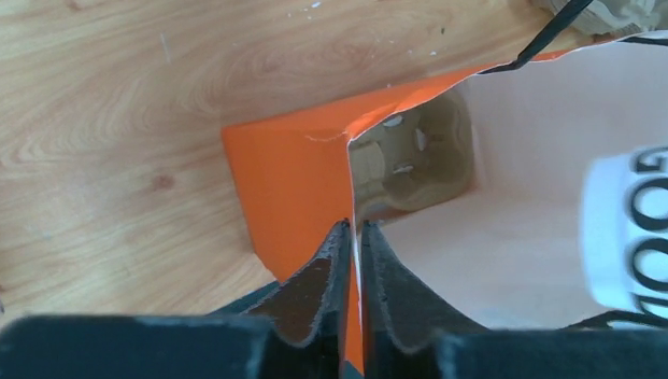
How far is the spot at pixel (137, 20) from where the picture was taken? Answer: Seen from the camera, the spot at pixel (137, 20) lies at a depth of 0.356 metres.
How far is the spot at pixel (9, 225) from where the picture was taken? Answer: Seen from the camera, the spot at pixel (9, 225) lies at a depth of 0.341 metres.
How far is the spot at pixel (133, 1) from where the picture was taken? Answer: Seen from the camera, the spot at pixel (133, 1) lies at a depth of 0.354 metres.
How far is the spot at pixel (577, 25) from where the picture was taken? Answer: Seen from the camera, the spot at pixel (577, 25) lies at a depth of 0.455 metres.
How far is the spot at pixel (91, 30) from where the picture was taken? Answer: Seen from the camera, the spot at pixel (91, 30) lies at a depth of 0.346 metres.
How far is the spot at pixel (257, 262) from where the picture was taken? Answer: Seen from the camera, the spot at pixel (257, 262) lies at a depth of 0.408 metres.
